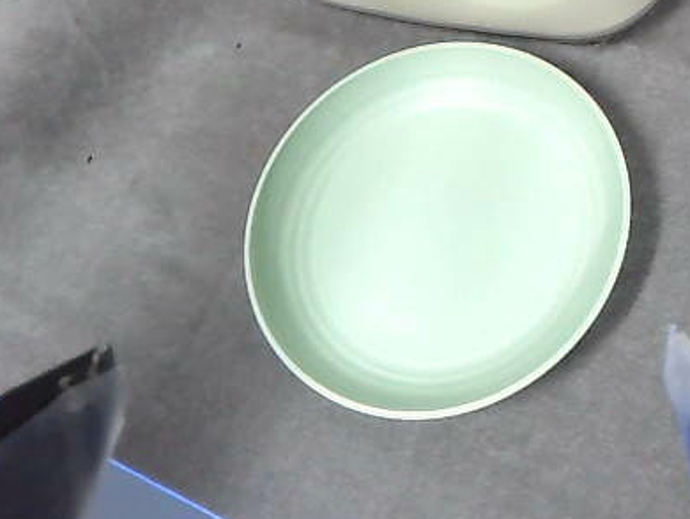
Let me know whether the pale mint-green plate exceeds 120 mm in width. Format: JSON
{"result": true}
